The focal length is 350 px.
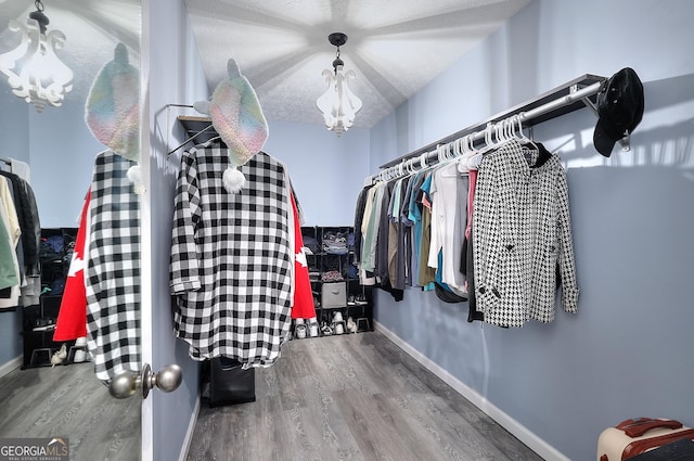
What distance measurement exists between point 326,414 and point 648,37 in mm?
2559

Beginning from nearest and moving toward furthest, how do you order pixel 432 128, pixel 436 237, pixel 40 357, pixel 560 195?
pixel 40 357 < pixel 560 195 < pixel 436 237 < pixel 432 128

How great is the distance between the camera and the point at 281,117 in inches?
159

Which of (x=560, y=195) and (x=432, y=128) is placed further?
(x=432, y=128)

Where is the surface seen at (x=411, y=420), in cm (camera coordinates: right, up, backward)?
(41, -121, -223)

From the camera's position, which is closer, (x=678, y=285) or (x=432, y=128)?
(x=678, y=285)

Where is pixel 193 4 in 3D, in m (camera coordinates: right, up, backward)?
(-0.87, 1.28, -1.99)

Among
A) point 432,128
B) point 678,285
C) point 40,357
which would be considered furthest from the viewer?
point 432,128

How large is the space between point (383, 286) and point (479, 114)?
1.43 meters

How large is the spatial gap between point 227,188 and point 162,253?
411 mm

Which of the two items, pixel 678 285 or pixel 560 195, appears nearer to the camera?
pixel 678 285

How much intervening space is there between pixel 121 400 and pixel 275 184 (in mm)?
1164

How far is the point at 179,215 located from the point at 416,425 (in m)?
1.84

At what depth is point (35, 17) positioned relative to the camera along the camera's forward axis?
0.39m

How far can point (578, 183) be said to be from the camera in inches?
67.8

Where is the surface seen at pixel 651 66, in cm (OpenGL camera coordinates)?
(121, 65, -140)

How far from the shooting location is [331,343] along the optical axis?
3748 millimetres

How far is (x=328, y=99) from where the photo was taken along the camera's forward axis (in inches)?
87.4

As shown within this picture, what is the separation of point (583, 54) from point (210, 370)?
9.42 feet

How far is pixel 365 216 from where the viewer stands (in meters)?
3.05

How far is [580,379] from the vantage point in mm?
1694

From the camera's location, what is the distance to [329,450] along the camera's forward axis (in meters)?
1.94

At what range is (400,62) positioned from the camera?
2689 millimetres
